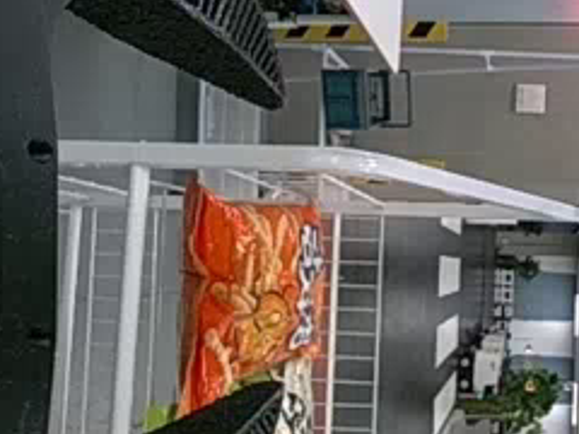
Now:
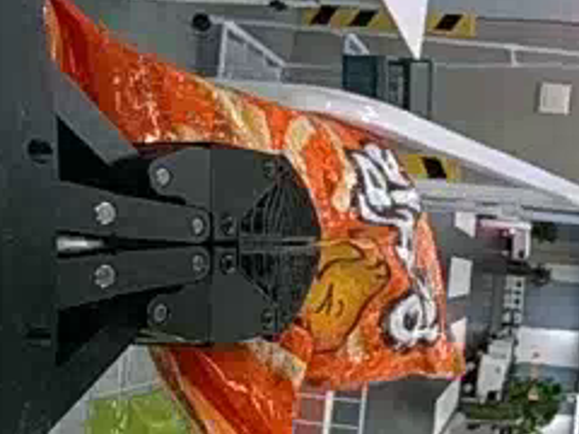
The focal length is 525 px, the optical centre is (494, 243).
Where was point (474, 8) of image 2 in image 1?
[445, 14]
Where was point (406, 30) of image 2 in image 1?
[384, 46]
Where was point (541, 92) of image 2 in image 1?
[517, 94]
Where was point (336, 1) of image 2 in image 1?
[313, 20]
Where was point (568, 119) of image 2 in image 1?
[544, 118]
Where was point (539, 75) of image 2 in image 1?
[514, 78]
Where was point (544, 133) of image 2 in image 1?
[522, 133]
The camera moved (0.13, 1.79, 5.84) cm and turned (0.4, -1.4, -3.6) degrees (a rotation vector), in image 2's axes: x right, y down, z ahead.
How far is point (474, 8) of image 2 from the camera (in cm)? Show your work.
Same point in image 1: (445, 14)
Lens distortion: small
Corrected for the turn = (445, 14) rotated by (-0.4, 1.4, 3.6) degrees = (472, 17)
Parallax in y = 17 - 8 = 9 px, too small to triangulate
Depth ≈ 240.4 cm
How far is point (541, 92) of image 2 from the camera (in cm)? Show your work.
Same point in image 1: (517, 94)
Lens distortion: small
Corrected for the turn = (517, 94) rotated by (-0.4, 1.4, 3.6) degrees = (539, 100)
Parallax in y = 100 - 92 = 8 px, too small to triangulate
Depth ≈ 220.9 cm
